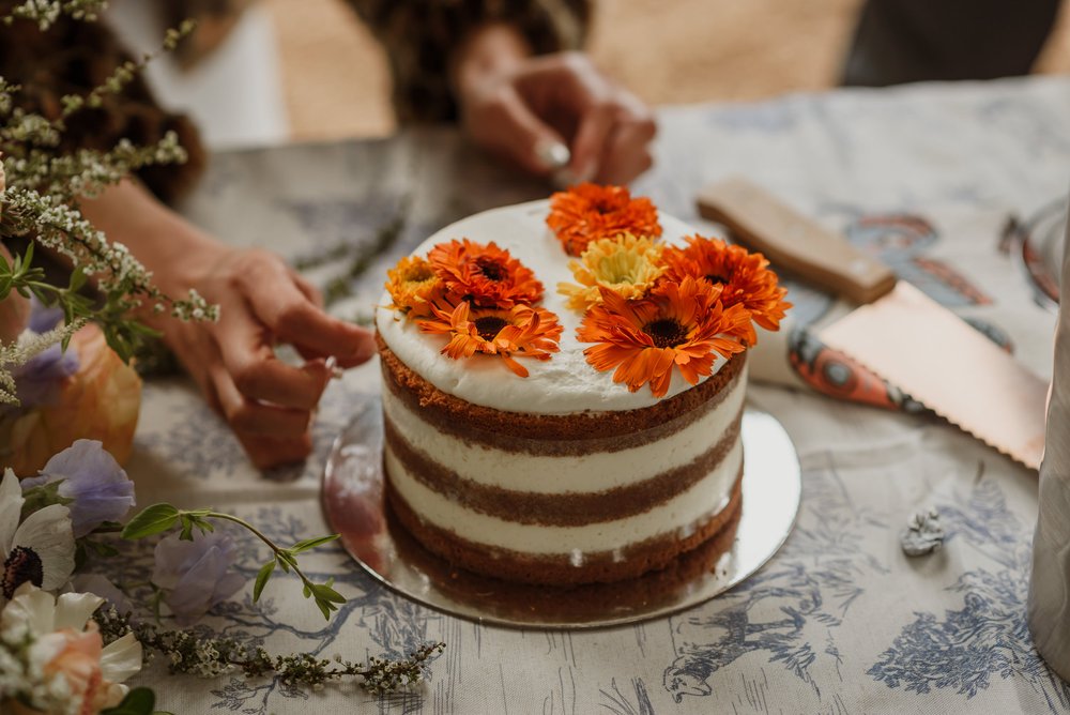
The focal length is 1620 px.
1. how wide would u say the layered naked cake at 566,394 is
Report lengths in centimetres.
16.0 cm, roughly.
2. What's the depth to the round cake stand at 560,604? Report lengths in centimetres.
About 68.8 cm.
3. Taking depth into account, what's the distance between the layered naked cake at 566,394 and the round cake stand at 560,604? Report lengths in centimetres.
It comes to 10.4 cm.
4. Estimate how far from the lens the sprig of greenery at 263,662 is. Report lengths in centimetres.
Around 65.6 cm.
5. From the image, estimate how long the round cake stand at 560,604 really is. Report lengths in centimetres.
19.5 cm.
